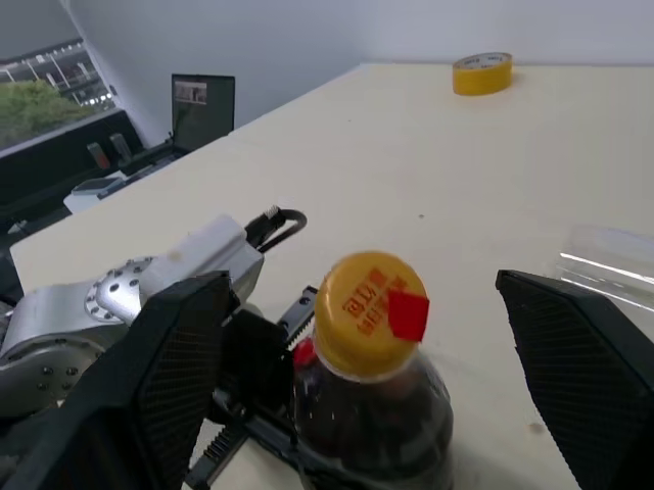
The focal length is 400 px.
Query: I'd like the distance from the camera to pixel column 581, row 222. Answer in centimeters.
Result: 32.4 cm.
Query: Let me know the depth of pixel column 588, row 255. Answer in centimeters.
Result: 29.5 cm.
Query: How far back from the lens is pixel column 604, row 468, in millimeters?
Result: 65 mm.
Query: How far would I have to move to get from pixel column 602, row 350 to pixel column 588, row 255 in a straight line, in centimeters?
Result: 27.5 cm.
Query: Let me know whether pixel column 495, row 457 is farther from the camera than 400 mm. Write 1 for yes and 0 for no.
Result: 0
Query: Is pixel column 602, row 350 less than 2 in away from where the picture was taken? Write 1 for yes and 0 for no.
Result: 0
